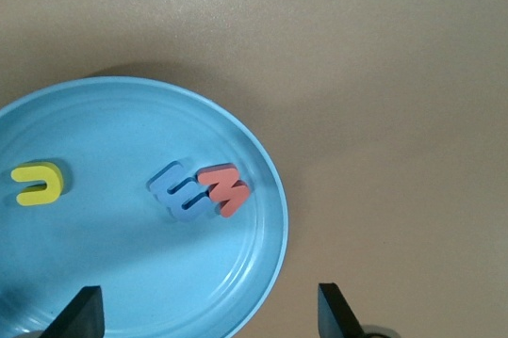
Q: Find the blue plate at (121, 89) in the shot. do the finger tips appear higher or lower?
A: lower
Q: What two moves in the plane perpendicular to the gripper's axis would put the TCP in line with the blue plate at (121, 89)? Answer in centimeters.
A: 4.9 centimeters left, 9.1 centimeters up
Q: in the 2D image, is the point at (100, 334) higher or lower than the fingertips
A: lower
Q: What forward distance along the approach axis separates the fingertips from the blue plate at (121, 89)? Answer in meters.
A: 0.040 meters
